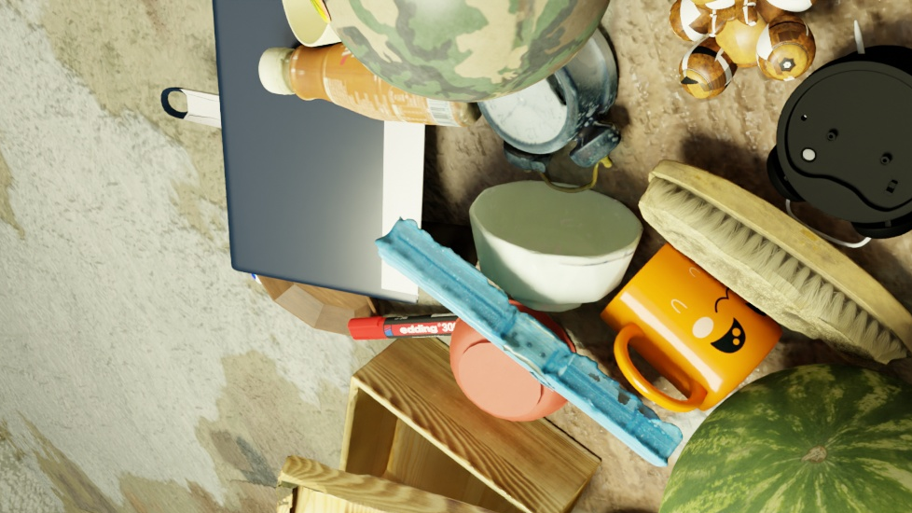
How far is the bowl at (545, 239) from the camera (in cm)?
58.9
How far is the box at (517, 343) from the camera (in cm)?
61.4
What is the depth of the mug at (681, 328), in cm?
57.0
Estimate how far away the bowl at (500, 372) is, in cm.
73.9
